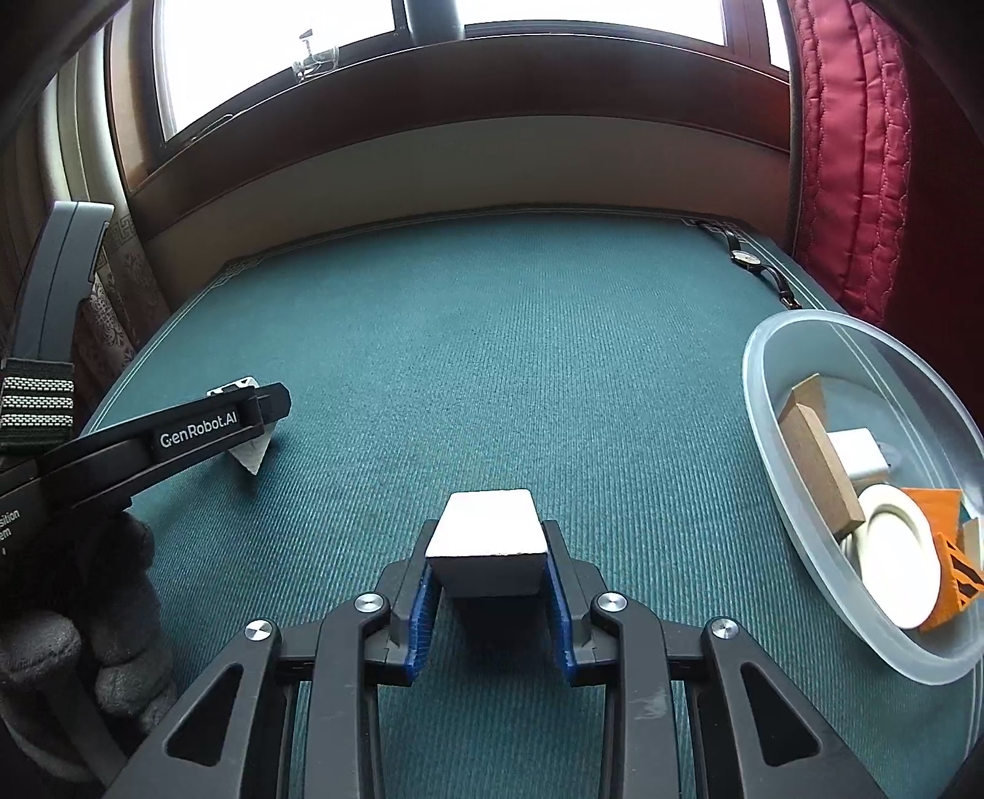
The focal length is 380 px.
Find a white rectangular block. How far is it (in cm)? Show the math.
Position in the image: (486, 547)
Opposite edges: (428, 545), (546, 541)
Span in the image = √((546 − 428)² + (545 − 541)²) = 118 px
Physical span ≈ 3.1 cm
Depth = focal length × physical span / span in the image = 380 × 3.1 / 118 = 10.0 cm
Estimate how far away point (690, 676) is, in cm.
6.1
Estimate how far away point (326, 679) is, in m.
0.05
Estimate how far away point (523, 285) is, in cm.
26.9
